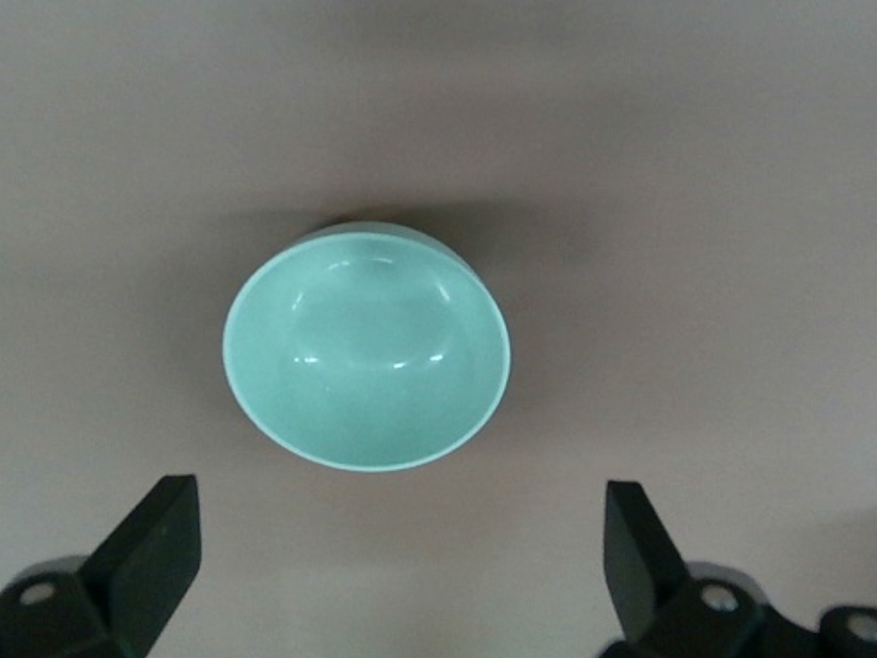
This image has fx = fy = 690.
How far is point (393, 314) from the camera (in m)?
0.368
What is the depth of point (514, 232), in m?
0.357
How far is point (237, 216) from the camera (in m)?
0.348
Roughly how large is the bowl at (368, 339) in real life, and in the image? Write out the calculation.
True size ≈ 13.3 cm
Edge pixels: (223, 346), (508, 346)
Apparent size = 508 − 223 = 285 px
